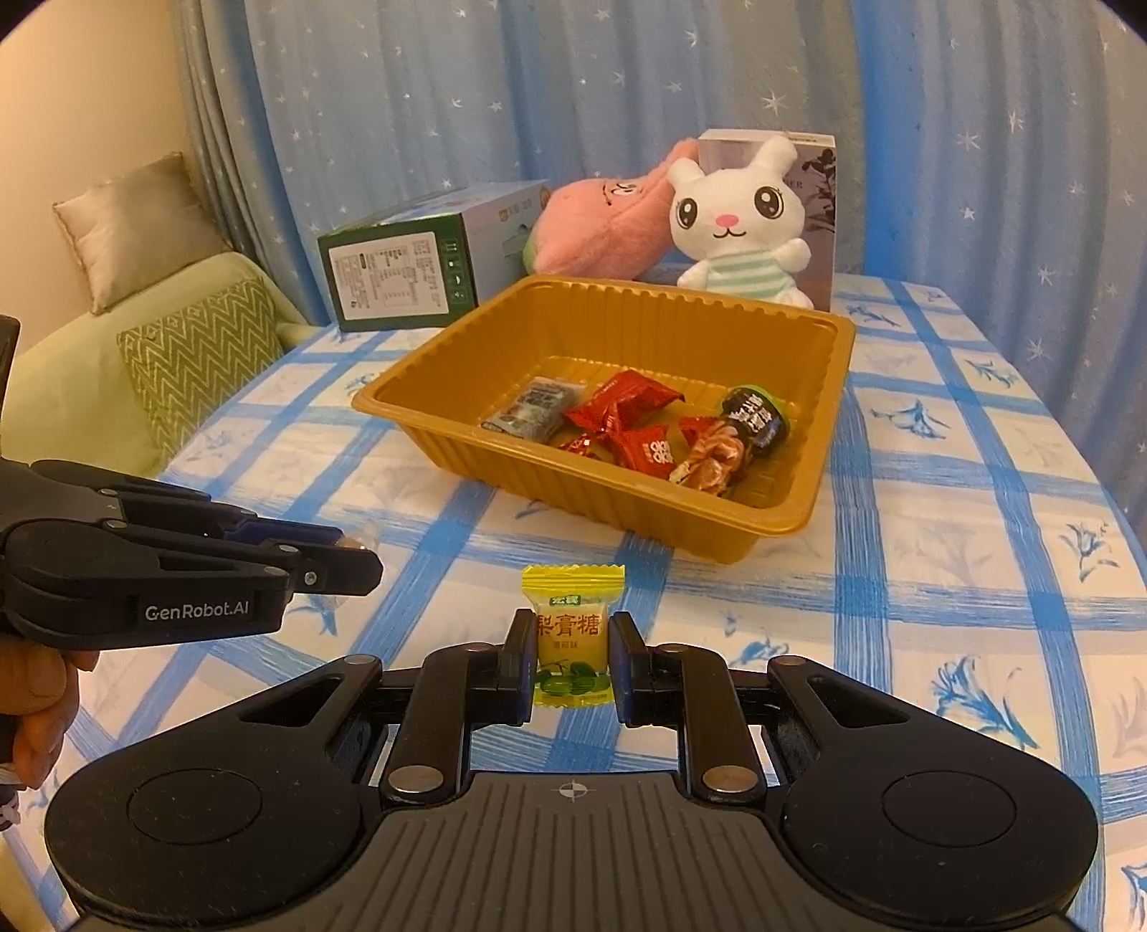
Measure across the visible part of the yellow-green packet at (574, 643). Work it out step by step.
True size ≈ 4.0 cm
Edges: (573, 566), (575, 707)
Size in pixels = √((575 − 573)² + (707 − 566)²) = 141 px
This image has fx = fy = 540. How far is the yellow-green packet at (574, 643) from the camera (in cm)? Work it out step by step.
Distance from the camera = focal length × true size / size in pixels = 540 × 4.0 / 141 = 15.3 cm
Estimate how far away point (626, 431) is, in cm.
34.1
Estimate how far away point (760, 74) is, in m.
0.470
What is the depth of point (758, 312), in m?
0.346
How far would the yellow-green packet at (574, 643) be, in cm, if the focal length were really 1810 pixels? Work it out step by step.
Distance from the camera = focal length × true size / size in pixels = 1810 × 4.0 / 141 = 51.3 cm
